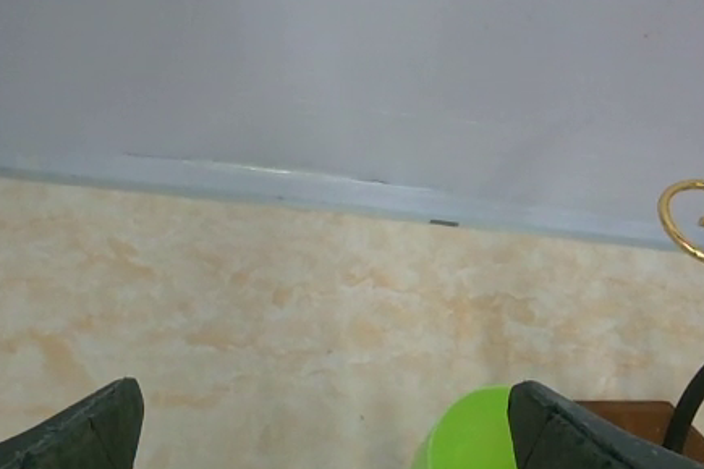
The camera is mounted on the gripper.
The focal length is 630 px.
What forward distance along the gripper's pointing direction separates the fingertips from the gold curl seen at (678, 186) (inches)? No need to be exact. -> 6 inches.
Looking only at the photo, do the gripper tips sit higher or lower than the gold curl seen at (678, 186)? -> Lower.
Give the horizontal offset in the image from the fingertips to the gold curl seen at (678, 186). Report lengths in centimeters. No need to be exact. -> 16 centimeters to the right.
